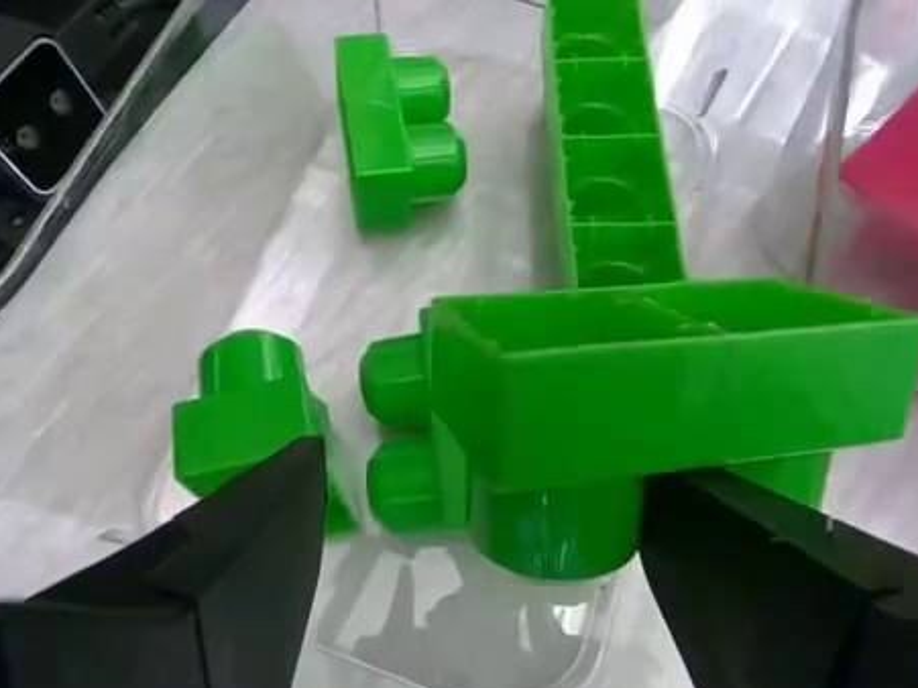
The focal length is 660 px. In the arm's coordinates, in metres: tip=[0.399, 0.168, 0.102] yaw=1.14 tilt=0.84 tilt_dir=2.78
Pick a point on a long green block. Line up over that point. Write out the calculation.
Long green block: at (658, 404)
Going straight down, the gripper lands at: (477, 474)
Offset right in the image ≈ 0.022 m
Offset up in the image ≈ -0.002 m
Image right, in the arm's axes = (cos(yaw), sin(yaw)) = (cos(1.14), sin(1.14)) = (0.418, 0.909)
Image up, in the arm's axes = (-sin(yaw), cos(yaw)) = (-0.909, 0.418)
Move = offset right × image right + offset up × image up = 0.022 × (0.418, 0.909) + (-0.002) × (-0.909, 0.418) = (0.011, 0.019) m
New position = tip + move = (0.399, 0.168) + (0.011, 0.019) = (0.410, 0.187) m
Distance to move = √(0.011² + 0.019²) = 0.022 m
Already lined up (within 0.02 m)? 0.022 ≥ 0.02, so no
